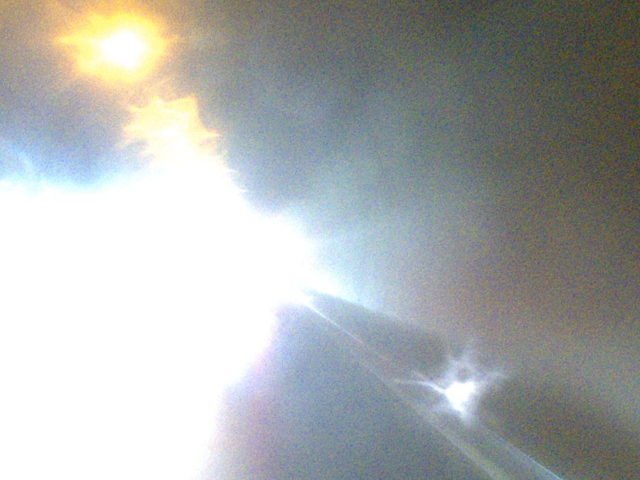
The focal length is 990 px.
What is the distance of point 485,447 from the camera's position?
8177 millimetres

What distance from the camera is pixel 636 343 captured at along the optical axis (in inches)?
366

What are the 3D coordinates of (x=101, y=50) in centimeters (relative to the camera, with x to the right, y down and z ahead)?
(-394, -326, 1781)

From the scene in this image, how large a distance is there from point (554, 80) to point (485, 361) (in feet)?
12.1

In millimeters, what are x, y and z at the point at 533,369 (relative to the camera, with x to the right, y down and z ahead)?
(2484, 1441, 11682)

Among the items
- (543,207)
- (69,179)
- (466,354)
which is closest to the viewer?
(543,207)

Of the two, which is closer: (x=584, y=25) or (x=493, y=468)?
(x=493, y=468)

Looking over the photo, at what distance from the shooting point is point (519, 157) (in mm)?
13109

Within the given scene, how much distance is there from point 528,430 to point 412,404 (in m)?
2.65

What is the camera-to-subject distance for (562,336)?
11203 millimetres

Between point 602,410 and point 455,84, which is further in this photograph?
point 455,84

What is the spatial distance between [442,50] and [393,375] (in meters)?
5.22

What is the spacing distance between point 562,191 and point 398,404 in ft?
9.81

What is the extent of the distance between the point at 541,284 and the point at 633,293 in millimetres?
2859

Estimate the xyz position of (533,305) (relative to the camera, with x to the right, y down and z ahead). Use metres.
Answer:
(2.58, 0.75, 12.13)

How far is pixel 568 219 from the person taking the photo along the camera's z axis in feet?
37.5

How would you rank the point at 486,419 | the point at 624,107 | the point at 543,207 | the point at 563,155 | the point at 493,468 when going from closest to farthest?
the point at 493,468, the point at 486,419, the point at 624,107, the point at 563,155, the point at 543,207

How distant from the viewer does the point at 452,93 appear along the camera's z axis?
15811 millimetres

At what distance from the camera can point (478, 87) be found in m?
14.3

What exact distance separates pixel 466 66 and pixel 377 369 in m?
4.35

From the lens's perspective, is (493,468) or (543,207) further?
(543,207)

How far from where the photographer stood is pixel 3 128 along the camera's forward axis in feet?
114

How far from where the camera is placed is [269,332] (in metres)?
30.9
